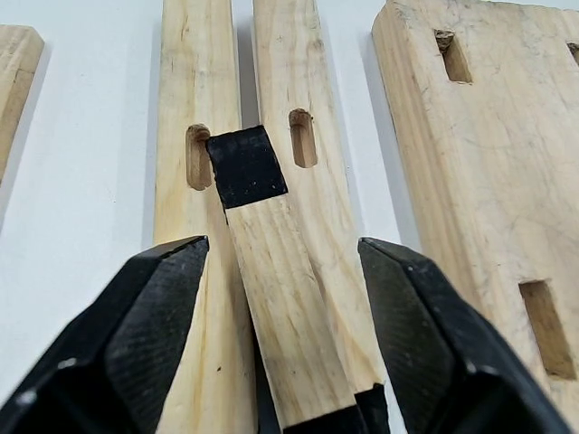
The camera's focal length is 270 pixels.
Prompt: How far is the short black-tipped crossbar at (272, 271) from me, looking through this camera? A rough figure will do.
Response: Maybe 4 in.

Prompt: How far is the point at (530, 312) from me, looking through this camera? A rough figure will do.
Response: Maybe 4 in.

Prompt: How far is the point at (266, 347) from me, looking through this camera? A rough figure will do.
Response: Maybe 4 in.

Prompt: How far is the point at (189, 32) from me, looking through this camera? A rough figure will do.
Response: Maybe 5 in.

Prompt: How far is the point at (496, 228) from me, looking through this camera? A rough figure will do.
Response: Maybe 5 in.

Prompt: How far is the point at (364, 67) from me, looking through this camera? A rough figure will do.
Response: Maybe 7 in.

